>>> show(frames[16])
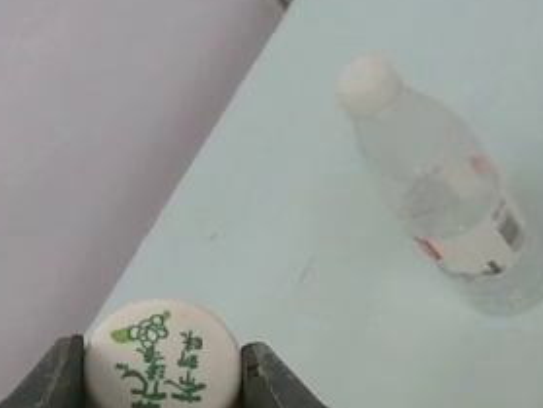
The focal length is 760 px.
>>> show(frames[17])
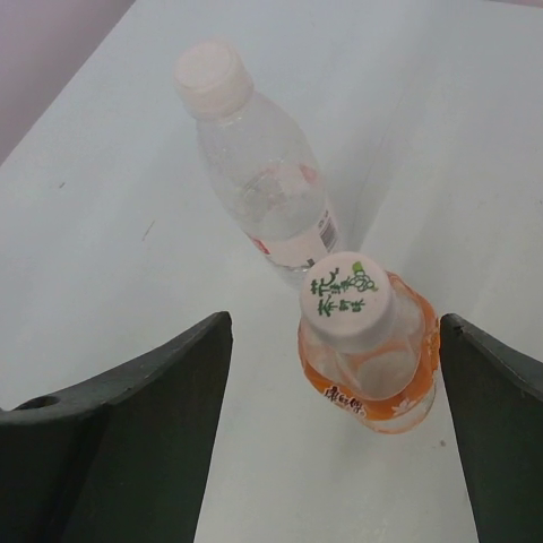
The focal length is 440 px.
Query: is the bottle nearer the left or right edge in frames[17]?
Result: Right.
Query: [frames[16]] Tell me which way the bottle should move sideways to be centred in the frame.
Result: Left.
